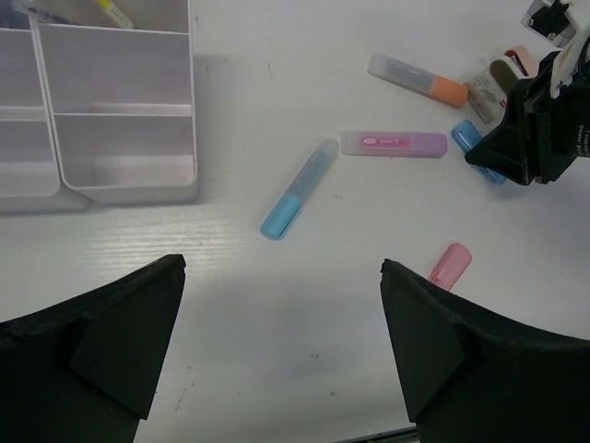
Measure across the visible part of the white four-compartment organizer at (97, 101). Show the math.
True size ~ 12.9 cm
Edge pixels: (92, 27), (99, 201)
Apparent size = sqrt((99 - 92)**2 + (201 - 27)**2) = 174 px
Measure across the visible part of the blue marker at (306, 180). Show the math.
True size ~ 12.2 cm
Edge pixels: (267, 237), (335, 139)
Apparent size = sqrt((335 - 267)**2 + (237 - 139)**2) = 119 px
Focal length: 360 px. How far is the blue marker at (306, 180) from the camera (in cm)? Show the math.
Depth = focal length * true size / apparent size = 360 * 12.2 / 119 = 36.9 cm
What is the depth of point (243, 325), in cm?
34.3
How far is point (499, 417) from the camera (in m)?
0.065
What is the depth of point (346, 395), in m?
0.355
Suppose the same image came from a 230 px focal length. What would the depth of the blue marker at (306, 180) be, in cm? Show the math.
Depth = focal length * true size / apparent size = 230 * 12.2 / 119 = 23.6 cm
